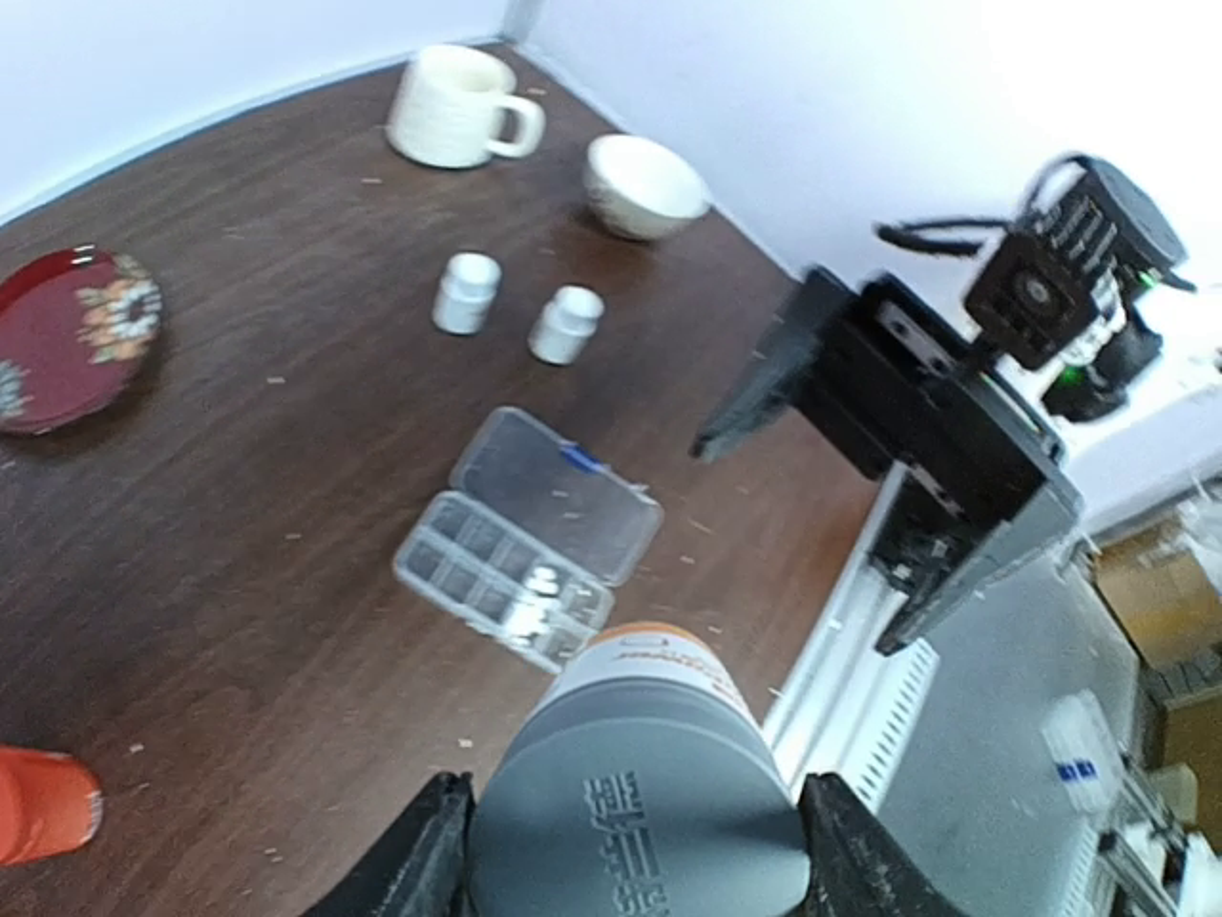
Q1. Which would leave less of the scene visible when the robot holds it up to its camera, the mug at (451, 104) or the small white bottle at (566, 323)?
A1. the mug

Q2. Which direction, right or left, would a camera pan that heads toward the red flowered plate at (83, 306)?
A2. left

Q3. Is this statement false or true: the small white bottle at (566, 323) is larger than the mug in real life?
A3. false

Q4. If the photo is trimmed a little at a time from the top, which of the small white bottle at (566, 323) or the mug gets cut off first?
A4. the mug

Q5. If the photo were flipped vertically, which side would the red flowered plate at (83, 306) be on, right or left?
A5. left

